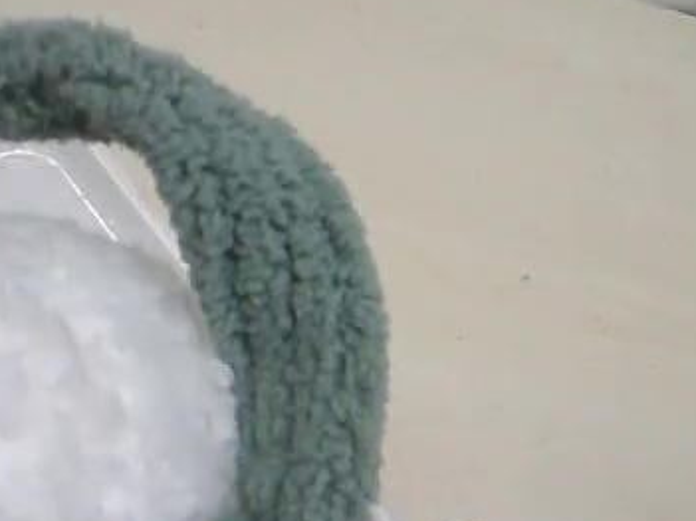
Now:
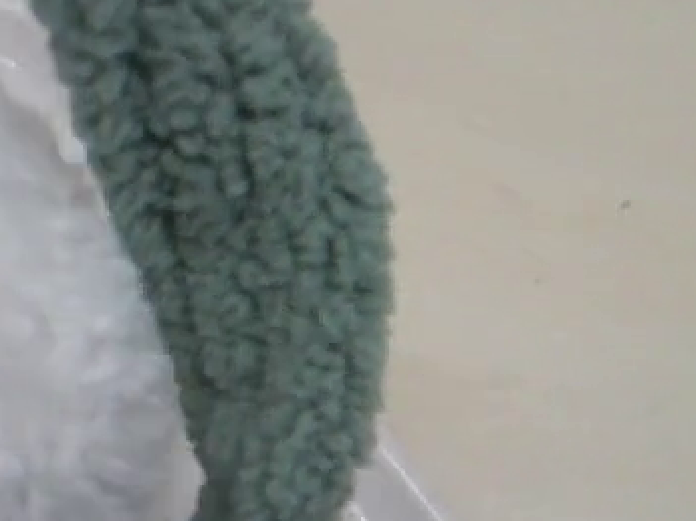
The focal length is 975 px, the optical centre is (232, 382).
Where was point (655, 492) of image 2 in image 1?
[538, 501]
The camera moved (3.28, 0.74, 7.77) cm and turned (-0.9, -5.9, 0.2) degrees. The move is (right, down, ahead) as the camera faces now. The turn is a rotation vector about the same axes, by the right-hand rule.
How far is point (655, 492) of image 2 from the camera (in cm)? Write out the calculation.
Same point in image 1: (538, 501)
Lens distortion: small
With the camera's turn undone = (538, 501) rotated by (0.9, 5.9, -0.2) degrees = (652, 489)
Disparity in x = 652 - 655 = -3 px, too small to triangulate
Depth by eye ≈ 29.7 cm
